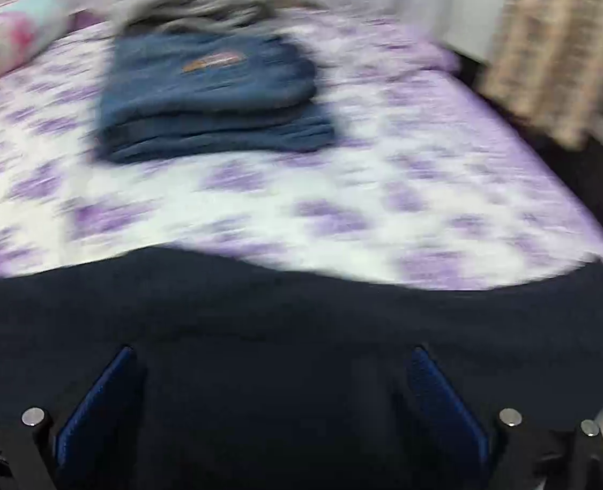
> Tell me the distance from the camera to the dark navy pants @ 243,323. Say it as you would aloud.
eleven centimetres
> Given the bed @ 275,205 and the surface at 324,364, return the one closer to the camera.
the surface at 324,364
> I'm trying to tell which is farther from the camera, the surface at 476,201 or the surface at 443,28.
the surface at 443,28
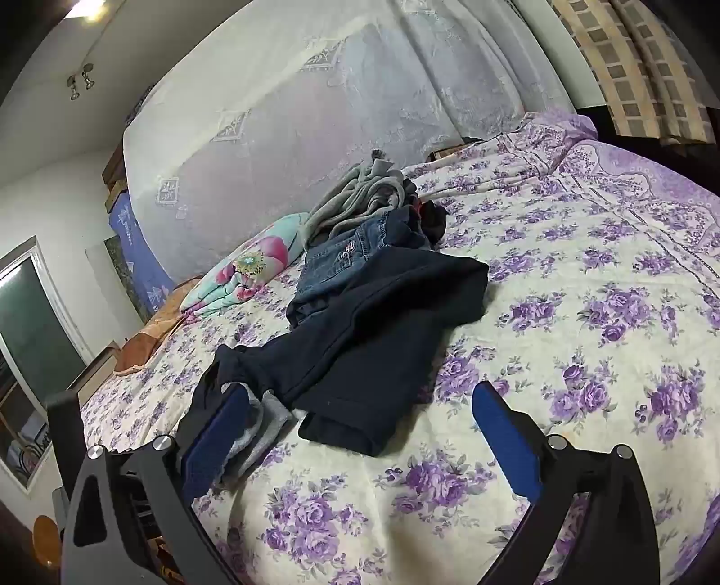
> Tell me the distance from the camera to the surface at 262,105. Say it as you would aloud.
seventy-eight centimetres
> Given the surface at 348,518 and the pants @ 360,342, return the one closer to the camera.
the surface at 348,518
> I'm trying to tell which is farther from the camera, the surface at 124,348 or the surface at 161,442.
the surface at 124,348
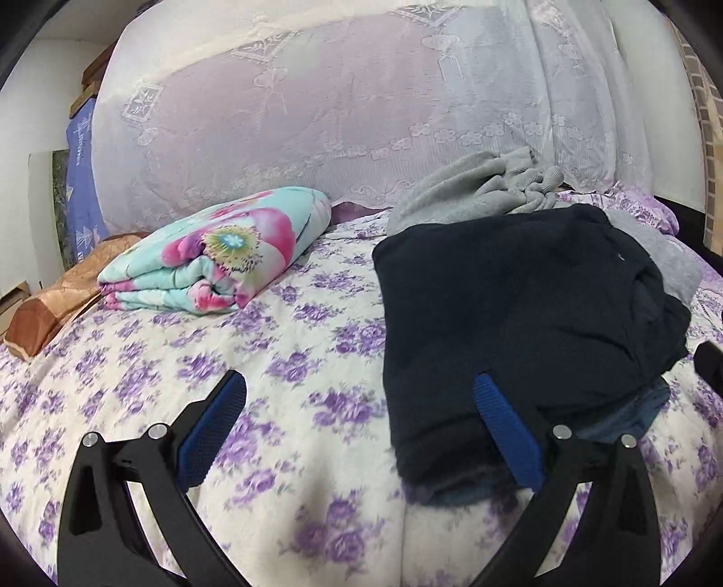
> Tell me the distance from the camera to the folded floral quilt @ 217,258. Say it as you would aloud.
thirty-three centimetres
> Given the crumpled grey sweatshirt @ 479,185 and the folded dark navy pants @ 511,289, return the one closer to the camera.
the folded dark navy pants
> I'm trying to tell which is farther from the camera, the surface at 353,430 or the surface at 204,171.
the surface at 204,171
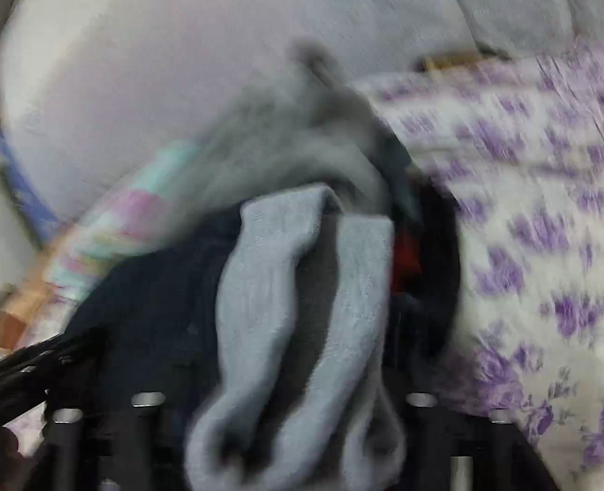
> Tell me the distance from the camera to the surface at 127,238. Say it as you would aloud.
forty-three centimetres
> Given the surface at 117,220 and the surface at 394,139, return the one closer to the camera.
the surface at 394,139
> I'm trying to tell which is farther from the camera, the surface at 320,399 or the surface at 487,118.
the surface at 487,118
